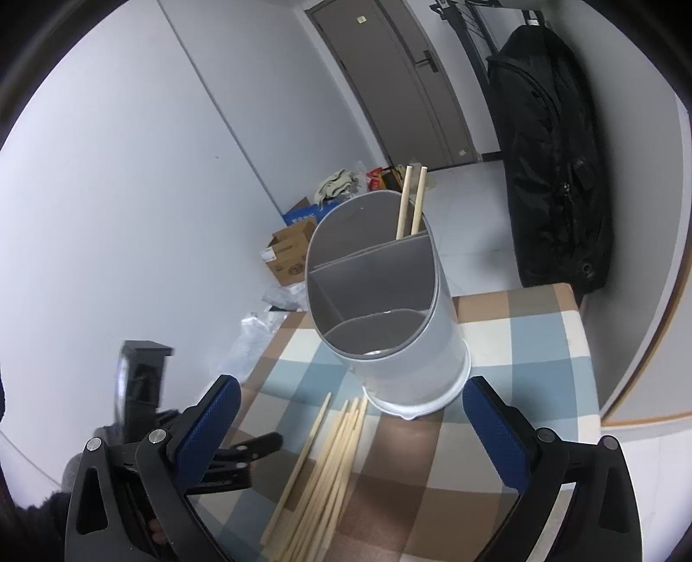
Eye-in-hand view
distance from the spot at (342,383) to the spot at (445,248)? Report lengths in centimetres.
102.5 centimetres

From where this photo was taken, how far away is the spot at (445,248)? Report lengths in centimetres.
116.8 centimetres

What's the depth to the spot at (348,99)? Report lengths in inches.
75.3 inches

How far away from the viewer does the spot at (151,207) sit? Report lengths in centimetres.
78.3 centimetres

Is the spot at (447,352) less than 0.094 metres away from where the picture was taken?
no

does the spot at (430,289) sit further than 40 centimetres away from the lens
no

